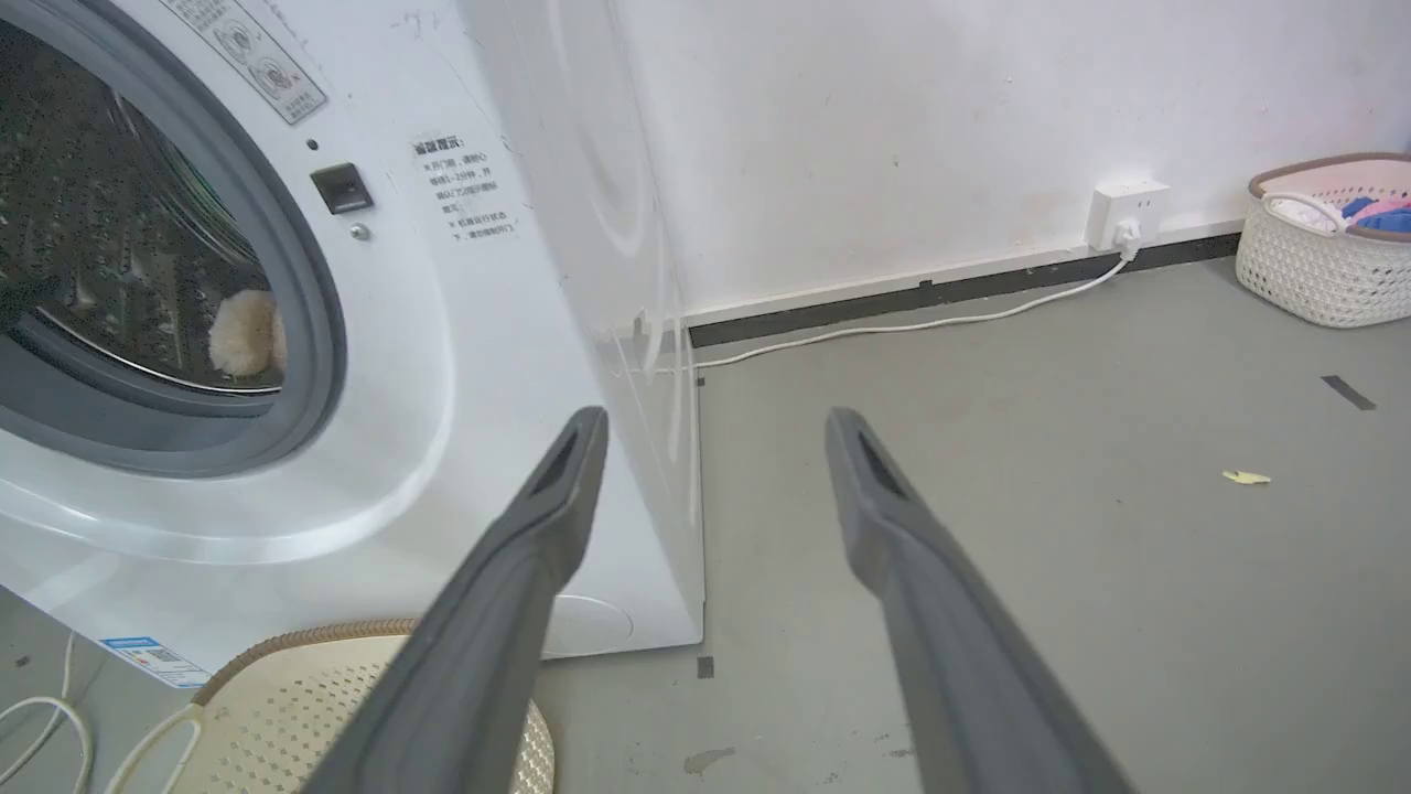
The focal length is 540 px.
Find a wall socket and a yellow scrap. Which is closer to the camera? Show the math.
Wall socket: pixel (1123, 208), depth ≈ 78.4 cm
Yellow scrap: pixel (1245, 476), depth ≈ 56.2 cm
Compare the depths: 56.2 < 78.4
Closer to the camera: yellow scrap
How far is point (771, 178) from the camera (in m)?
0.77
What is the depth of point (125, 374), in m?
0.42
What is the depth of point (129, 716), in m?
0.59
